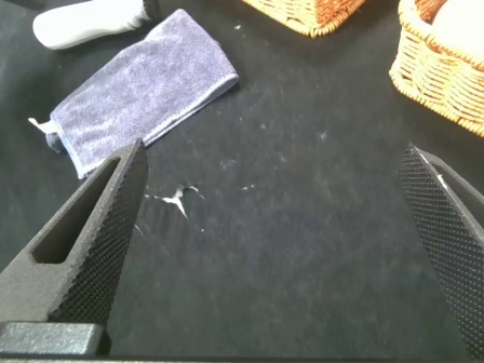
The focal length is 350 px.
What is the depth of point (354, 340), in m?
0.218
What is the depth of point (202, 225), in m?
0.280
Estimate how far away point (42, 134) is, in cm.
36.7
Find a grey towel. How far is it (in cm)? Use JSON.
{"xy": [171, 71], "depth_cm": 32.7}
